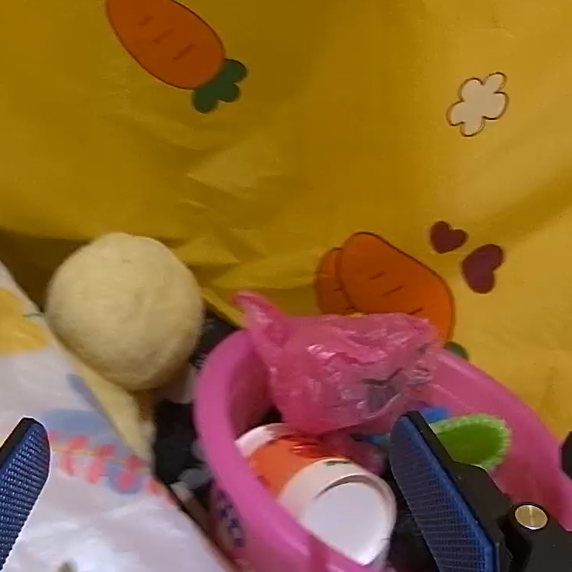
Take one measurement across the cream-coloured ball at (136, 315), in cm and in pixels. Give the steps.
Real span ~ 13.9 cm
Edge pixels: (74, 253), (185, 364)
Span in pixels = sqrt((185 - 74)**2 + (364 - 253)**2) = 157 px
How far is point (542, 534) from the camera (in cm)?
6.0
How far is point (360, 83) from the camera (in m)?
0.45
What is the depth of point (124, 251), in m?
0.40
